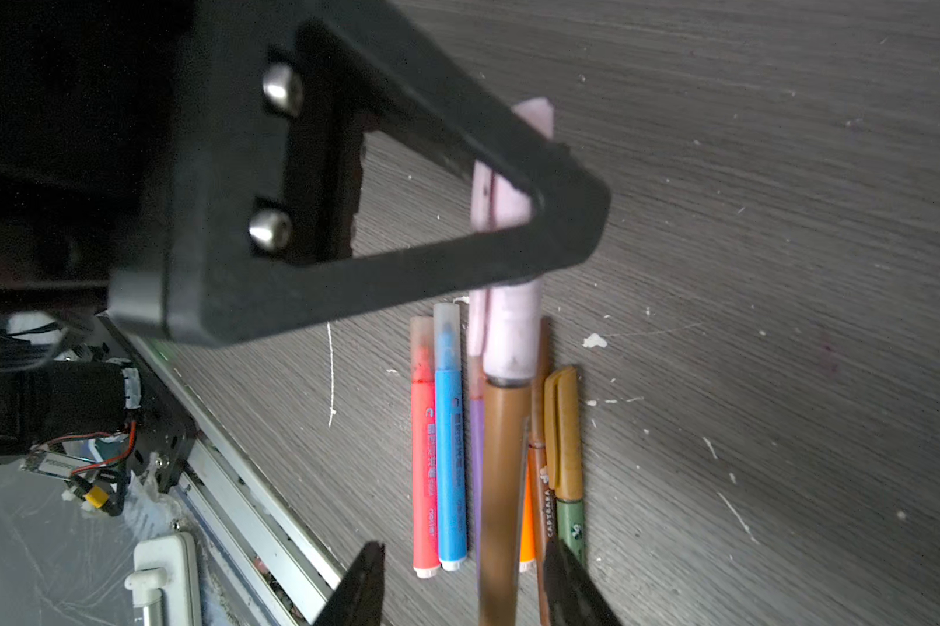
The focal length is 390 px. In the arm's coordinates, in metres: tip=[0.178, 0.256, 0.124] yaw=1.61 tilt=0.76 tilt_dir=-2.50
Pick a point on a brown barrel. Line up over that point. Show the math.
Brown barrel: pixel (501, 498)
Spot straight below the gripper: (478, 549)
Offset right in the image ≈ 0.009 m
Offset up in the image ≈ 0.013 m
Image right, in the arm's axes = (cos(yaw), sin(yaw)) = (cos(1.61), sin(1.61)) = (-0.039, 0.999)
Image up, in the arm's axes = (-sin(yaw), cos(yaw)) = (-0.999, -0.039)
Move = offset right × image right + offset up × image up = 0.009 × (-0.039, 0.999) + 0.013 × (-0.999, -0.039) = (-0.013, 0.008) m
Target = tip + move = (0.178, 0.256) + (-0.013, 0.008) = (0.165, 0.264) m
Length of the move = √((-0.013)² + 0.008²) = 0.015 m
Lined up before moving (within 0.02 m)? 0.015 < 0.02, so yes
